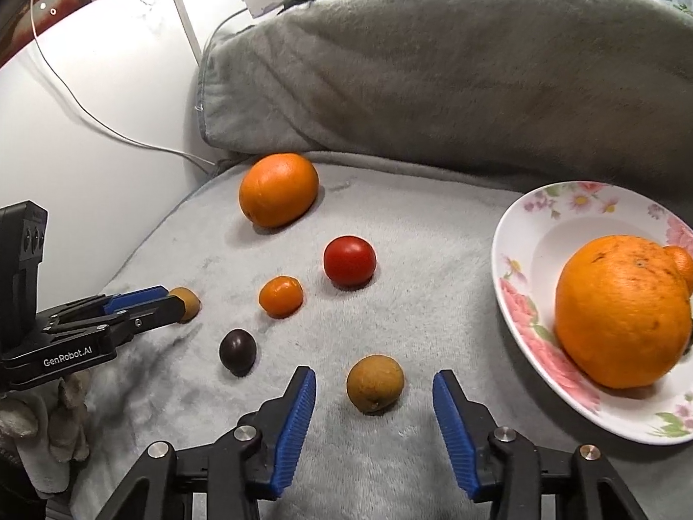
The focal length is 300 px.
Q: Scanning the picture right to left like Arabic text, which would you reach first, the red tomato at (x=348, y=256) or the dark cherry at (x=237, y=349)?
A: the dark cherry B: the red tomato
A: B
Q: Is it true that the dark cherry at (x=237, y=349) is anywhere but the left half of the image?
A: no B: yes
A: A
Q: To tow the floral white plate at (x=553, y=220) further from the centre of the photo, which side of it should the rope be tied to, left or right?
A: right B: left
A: A
